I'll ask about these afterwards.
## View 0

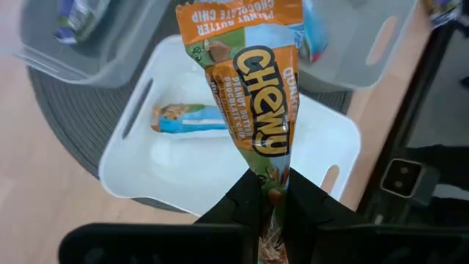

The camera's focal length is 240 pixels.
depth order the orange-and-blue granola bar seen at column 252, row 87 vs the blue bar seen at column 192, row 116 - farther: blue bar
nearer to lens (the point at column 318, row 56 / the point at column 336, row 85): point at column 336, row 85
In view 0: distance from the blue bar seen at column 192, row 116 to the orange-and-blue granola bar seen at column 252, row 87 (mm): 172
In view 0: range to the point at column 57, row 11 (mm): 229
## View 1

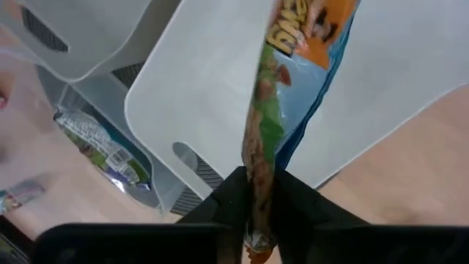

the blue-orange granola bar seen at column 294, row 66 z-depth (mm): 83
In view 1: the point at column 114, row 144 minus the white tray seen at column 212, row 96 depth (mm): 51
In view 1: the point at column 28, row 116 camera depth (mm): 334
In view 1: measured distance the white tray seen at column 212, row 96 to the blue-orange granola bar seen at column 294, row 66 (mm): 136
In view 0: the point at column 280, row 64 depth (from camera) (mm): 73
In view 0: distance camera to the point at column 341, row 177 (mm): 225
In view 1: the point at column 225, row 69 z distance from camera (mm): 208
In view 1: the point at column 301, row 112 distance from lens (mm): 87
